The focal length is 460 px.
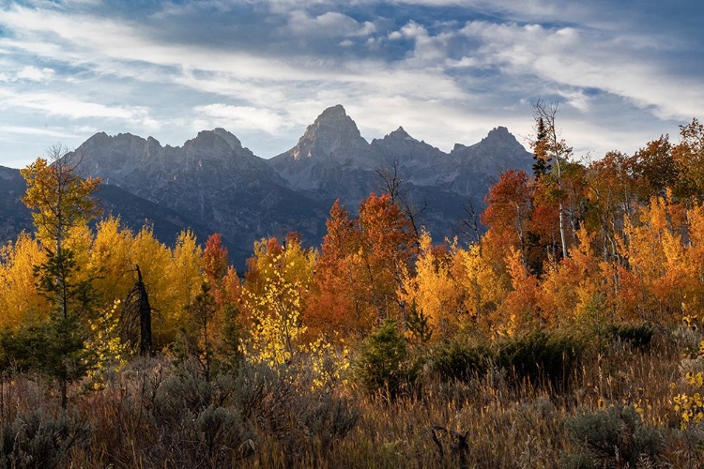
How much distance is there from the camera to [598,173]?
40375 millimetres

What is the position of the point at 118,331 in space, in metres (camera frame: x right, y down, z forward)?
(-6.97, 2.90, 13.80)

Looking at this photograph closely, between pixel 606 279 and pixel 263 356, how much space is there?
81.1 feet

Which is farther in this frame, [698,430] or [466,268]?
[466,268]

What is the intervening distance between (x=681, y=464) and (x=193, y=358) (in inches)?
191

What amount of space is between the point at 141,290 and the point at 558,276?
17616mm

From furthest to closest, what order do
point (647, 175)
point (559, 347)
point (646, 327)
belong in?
point (647, 175), point (646, 327), point (559, 347)

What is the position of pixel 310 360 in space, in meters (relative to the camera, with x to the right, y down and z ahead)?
(-0.95, 2.86, 10.48)

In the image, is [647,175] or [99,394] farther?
[647,175]

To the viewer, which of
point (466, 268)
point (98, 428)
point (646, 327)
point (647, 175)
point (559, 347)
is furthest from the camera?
point (647, 175)

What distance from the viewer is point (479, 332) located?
32.8 ft

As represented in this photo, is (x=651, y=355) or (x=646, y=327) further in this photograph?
(x=646, y=327)

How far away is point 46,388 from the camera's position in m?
6.09

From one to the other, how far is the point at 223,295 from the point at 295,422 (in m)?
26.3

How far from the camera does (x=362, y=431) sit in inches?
170

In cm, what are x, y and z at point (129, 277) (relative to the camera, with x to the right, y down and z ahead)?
(-1198, 229, 2481)

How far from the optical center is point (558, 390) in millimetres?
6375

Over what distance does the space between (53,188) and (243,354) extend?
80.1ft

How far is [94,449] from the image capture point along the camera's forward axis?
148 inches

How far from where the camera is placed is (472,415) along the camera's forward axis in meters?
5.07

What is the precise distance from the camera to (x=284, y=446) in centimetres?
377

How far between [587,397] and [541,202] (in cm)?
2819

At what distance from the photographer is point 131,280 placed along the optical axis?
24.9 m
